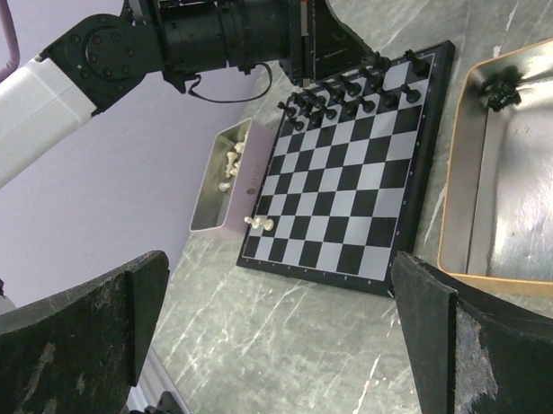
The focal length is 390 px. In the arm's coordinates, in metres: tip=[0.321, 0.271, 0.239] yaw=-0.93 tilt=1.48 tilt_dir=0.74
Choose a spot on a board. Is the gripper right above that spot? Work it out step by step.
Board: at (341, 195)
Going straight down, the gripper lands at: (512, 358)
Gap right in the image ≈ -0.130 m
Gap up in the image ≈ 0.202 m
Image right, in the arm's axes = (cos(yaw), sin(yaw)) = (cos(-0.93), sin(-0.93)) = (0.598, -0.802)
Image up, in the arm's axes = (-sin(yaw), cos(yaw)) = (0.802, 0.598)
Move = gap right × image right + gap up × image up = -0.130 × (0.598, -0.802) + 0.202 × (0.802, 0.598) = (0.084, 0.225) m
Goal = tip + move = (0.321, 0.271) + (0.084, 0.225) = (0.405, 0.496) m
Distance to move = √(0.084² + 0.225²) = 0.240 m
Lined up (within 0.02 m)? 0.240 ≥ 0.02, so no
